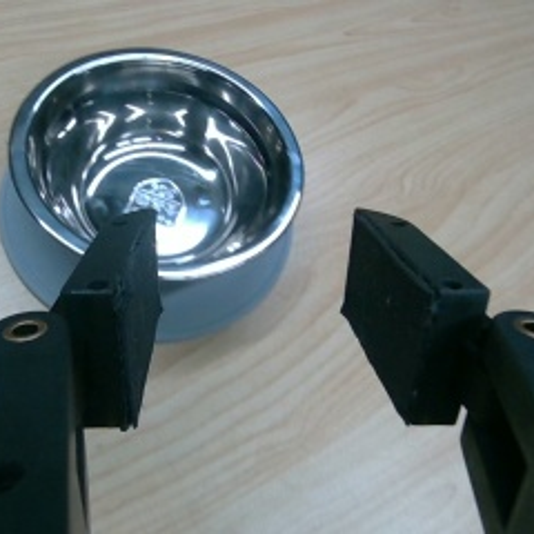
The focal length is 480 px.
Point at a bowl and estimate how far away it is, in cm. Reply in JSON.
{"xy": [145, 130], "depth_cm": 27.5}
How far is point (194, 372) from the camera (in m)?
0.233
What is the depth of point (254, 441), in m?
0.223
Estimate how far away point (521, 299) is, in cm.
29.5
